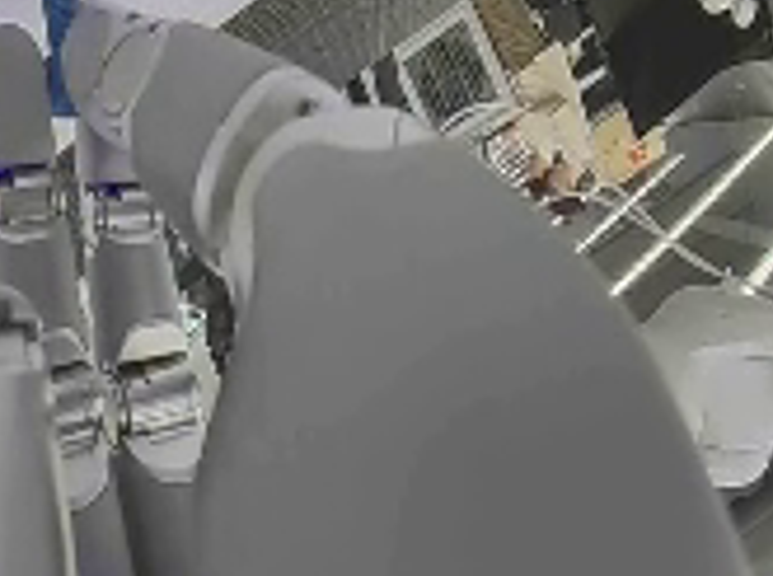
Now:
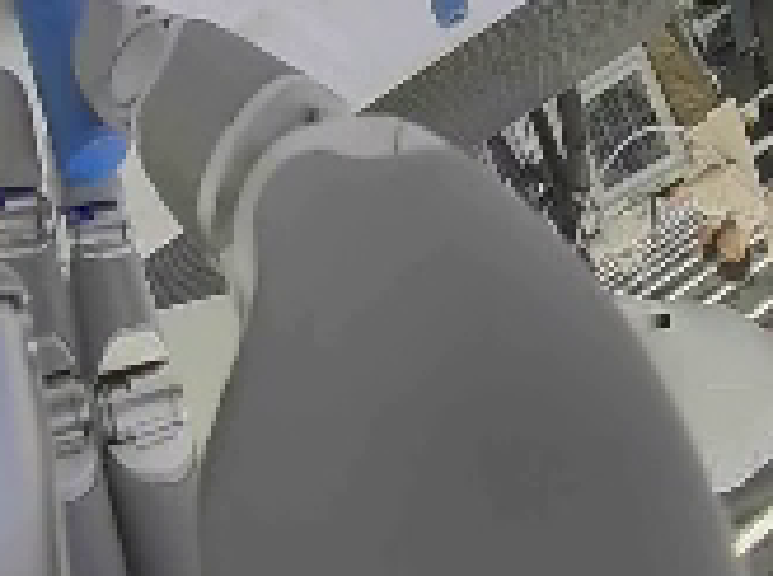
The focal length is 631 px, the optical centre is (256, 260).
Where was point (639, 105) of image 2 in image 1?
[466, 52]
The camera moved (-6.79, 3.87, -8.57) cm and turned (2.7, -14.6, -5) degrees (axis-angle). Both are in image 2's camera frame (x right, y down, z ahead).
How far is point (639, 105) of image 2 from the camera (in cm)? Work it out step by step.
Match in image 1: (466, 52)
Lens distortion: too large to triangulate
Depth ≈ 223.5 cm
